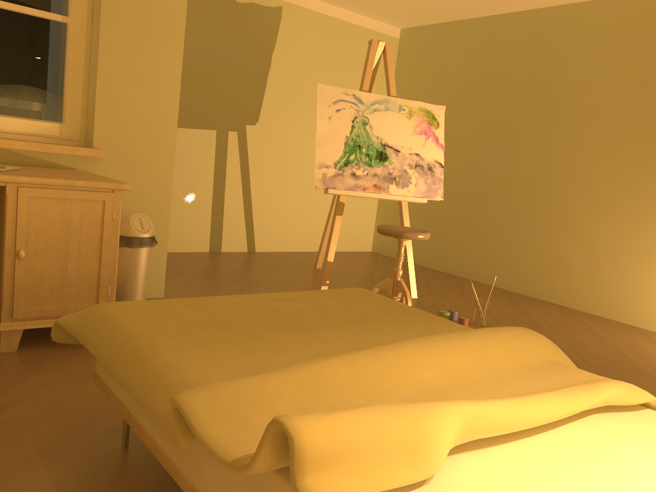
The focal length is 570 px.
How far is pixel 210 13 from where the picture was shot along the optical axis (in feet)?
15.6

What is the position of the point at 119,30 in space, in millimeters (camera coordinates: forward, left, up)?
(3008, 1094, 1135)

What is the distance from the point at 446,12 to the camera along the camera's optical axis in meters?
5.26

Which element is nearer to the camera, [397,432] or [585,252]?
[397,432]

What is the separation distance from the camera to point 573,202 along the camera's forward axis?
457 centimetres

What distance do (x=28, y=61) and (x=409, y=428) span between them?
286 centimetres

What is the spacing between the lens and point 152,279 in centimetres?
338

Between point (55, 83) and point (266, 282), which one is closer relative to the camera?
point (55, 83)

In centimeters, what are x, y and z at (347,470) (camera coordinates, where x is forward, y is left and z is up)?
(90, -3, -35)

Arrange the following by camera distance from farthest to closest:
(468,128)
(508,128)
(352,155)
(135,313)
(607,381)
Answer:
1. (468,128)
2. (508,128)
3. (352,155)
4. (135,313)
5. (607,381)

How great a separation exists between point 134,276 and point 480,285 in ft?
10.4

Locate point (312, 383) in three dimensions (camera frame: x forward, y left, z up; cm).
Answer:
(118, 3, -28)

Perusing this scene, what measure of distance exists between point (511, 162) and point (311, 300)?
3549 millimetres

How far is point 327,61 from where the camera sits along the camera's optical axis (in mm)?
5555

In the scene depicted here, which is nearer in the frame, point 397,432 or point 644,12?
point 397,432

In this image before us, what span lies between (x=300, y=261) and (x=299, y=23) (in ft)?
7.19

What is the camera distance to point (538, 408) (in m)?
1.19

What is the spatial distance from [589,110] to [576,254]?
3.71ft

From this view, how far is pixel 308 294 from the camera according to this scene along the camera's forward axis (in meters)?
2.12

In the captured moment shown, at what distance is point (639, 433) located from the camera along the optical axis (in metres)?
1.31

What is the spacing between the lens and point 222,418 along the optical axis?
1.03 m

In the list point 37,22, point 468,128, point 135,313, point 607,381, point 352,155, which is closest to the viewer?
point 607,381

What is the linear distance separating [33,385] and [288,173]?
147 inches
